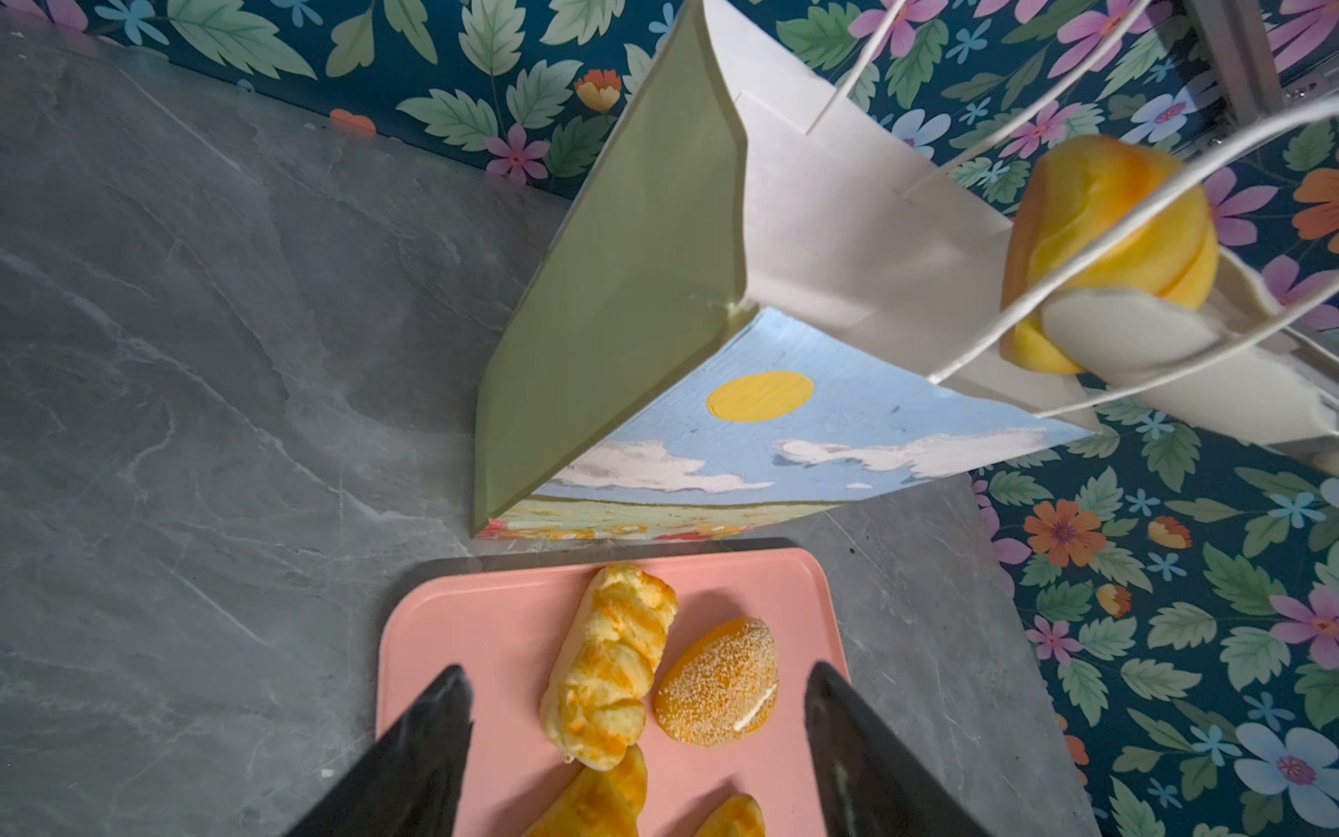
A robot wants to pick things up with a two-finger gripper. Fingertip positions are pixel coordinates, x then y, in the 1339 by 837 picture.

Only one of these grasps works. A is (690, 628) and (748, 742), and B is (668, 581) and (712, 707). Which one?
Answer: A

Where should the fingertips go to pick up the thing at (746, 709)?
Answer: [[695, 624], [741, 746]]

